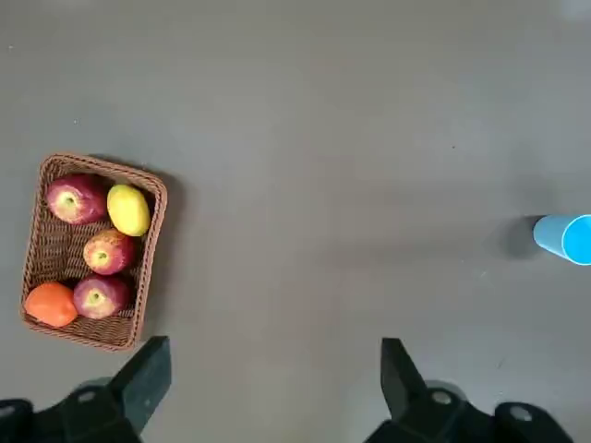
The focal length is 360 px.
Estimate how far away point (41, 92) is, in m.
0.58
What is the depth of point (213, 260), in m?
0.62
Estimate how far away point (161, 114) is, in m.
0.58
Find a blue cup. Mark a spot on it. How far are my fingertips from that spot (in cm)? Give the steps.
Where the fingertips would meet: at (278, 342), depth ≈ 15.6 cm
Blue cup: at (563, 234), depth ≈ 52.4 cm
Forward = object depth - fingertip depth = 52.4 - 15.6 = 36.8 cm
Right of the fingertips ≈ 40.2 cm
Down from the fingertips ≈ -3.8 cm
Distance = sqrt(forward^2 + right^2 + down^2) = sqrt(36.8^2 + 40.2^2 + (-3.8)^2) = 54.6 cm
